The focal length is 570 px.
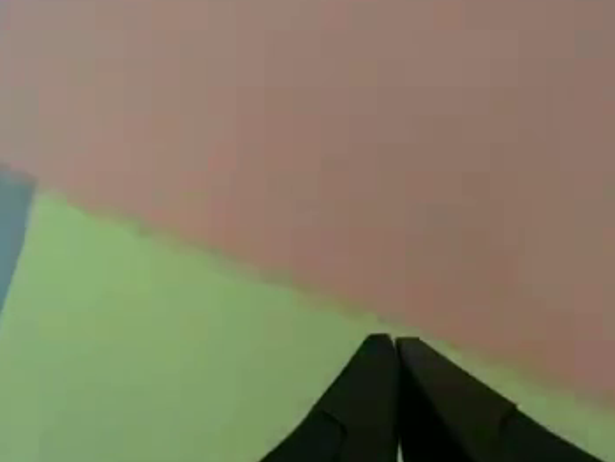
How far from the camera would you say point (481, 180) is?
5.66 inches

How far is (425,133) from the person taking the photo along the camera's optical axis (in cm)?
15.0

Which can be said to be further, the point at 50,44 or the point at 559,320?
the point at 50,44

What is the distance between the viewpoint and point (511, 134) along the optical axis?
0.472 feet

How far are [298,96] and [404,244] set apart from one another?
51 mm

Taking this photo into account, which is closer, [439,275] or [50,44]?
[439,275]

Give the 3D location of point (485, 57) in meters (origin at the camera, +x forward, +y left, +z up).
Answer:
(0.148, -0.046, 0.045)

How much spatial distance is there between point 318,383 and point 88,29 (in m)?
0.128

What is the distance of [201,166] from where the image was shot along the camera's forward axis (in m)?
0.164

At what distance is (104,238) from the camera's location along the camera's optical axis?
168mm

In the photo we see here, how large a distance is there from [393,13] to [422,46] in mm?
13

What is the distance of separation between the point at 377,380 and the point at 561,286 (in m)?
0.075

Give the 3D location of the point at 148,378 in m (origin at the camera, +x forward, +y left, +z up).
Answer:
(0.156, 0.043, -0.040)

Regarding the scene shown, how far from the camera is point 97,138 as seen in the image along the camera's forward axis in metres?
0.175

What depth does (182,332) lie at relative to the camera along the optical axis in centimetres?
15.7

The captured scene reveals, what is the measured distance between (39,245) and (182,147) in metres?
0.052

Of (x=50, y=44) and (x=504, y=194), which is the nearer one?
(x=504, y=194)

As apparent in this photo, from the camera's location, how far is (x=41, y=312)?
0.168 metres

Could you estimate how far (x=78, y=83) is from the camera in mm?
181

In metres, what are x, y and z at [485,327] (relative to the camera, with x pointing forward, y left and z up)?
(0.136, -0.044, -0.023)

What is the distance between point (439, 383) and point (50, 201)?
13.8 centimetres
